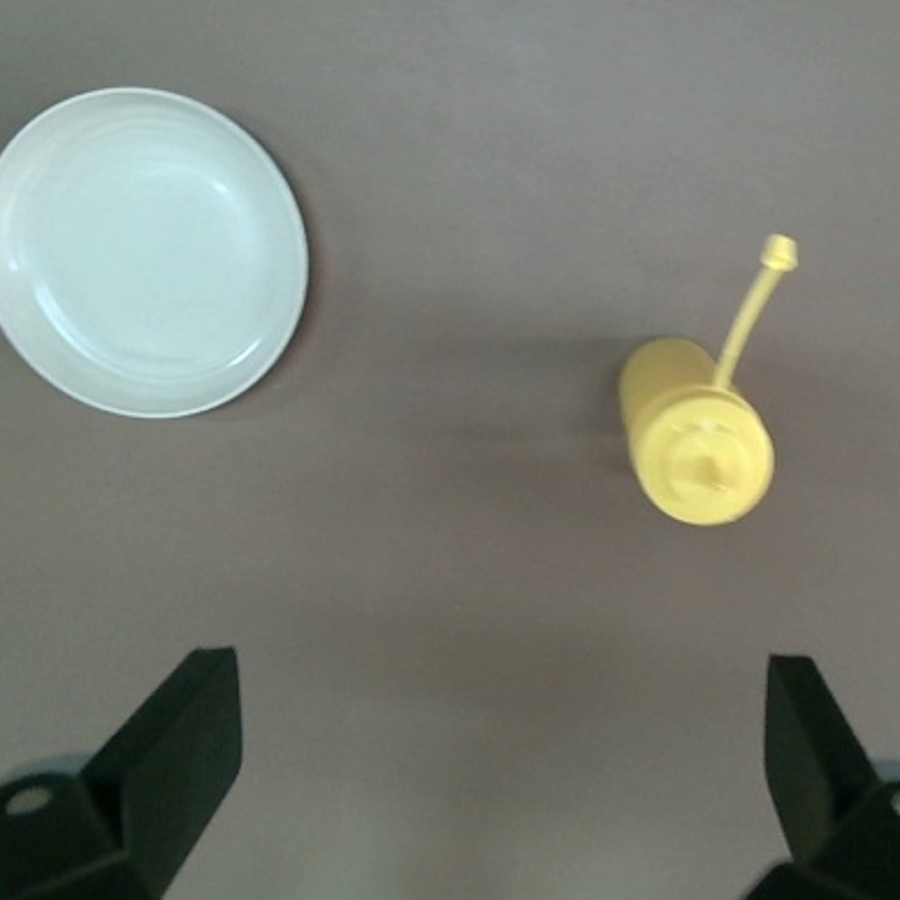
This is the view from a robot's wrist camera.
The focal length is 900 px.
1. What's the distance between the gripper's fingertips and the yellow bottle (centimetres)? Just the number.
25.4
